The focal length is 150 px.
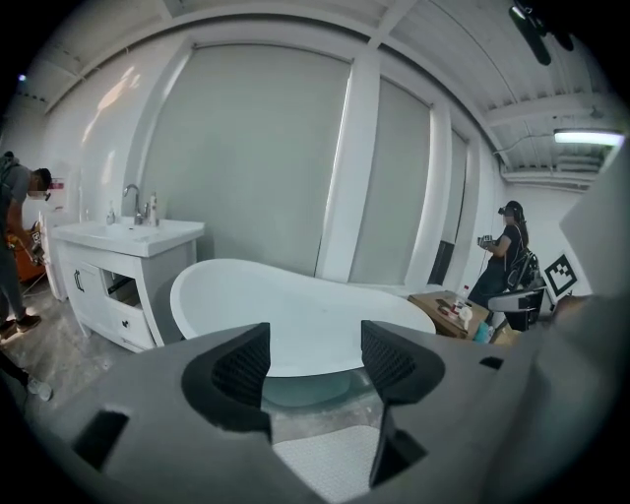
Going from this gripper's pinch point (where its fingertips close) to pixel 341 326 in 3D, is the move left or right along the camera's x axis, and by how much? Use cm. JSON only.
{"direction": "right", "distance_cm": 18.0}

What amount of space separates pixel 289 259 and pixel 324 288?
343mm

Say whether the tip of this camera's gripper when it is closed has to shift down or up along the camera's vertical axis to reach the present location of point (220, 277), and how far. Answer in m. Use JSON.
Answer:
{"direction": "down", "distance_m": 0.075}

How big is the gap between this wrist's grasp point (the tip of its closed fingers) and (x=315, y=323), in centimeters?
93.5

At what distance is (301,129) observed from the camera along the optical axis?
899 millimetres

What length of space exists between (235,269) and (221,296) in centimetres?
18.3

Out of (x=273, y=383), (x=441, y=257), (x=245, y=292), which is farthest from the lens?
(x=441, y=257)

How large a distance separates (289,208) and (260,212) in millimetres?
209

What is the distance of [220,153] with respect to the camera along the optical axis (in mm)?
823

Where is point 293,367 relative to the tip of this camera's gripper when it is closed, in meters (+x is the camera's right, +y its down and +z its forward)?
(-0.058, 0.231, 0.196)

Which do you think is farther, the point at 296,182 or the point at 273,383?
the point at 296,182

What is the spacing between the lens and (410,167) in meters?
1.168

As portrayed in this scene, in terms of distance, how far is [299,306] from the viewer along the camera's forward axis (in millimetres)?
922

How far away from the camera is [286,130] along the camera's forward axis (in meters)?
0.881

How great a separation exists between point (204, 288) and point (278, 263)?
608mm

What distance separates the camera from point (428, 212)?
1251mm

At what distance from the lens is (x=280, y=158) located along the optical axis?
3.035 feet

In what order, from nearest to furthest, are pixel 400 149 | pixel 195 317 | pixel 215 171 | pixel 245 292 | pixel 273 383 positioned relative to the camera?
pixel 273 383, pixel 195 317, pixel 245 292, pixel 215 171, pixel 400 149

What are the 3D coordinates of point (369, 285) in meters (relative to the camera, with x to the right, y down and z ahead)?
(0.523, 0.330, 1.336)

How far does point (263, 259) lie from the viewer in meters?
1.065

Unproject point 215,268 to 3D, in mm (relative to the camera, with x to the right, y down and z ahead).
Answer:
(-481, 83, 642)

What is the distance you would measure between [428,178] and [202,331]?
1.995 metres

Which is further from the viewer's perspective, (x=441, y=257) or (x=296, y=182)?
(x=441, y=257)

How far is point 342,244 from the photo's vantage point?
3.343ft

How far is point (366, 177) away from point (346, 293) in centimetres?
83.1

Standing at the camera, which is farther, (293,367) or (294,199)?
(294,199)

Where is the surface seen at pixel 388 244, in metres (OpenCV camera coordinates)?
(0.692, -0.061, 1.303)
